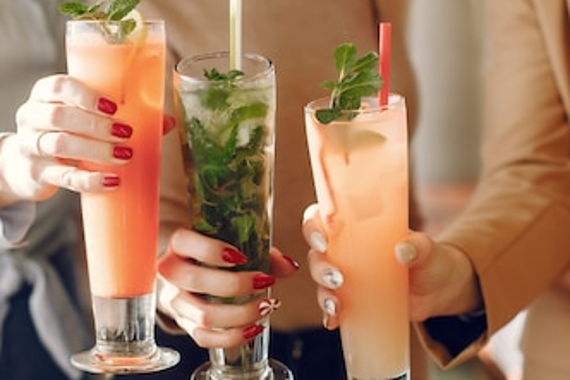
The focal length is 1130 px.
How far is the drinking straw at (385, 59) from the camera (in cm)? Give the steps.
Endpoints: (385, 21), (384, 107)
Real size ≈ 6.8 cm
Apparent size = √((385 - 384)² + (107 - 21)²) = 86 px
Depth = focal length · real size / apparent size = 1130 · 6.8 / 86 = 89.3 cm
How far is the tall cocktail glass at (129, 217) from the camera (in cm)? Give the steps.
Endpoints: (116, 22), (127, 374)
Real size ≈ 27.8 cm
Apparent size = √((127 - 116)² + (374 - 22)²) = 352 px
Depth = focal length · real size / apparent size = 1130 · 27.8 / 352 = 89.2 cm
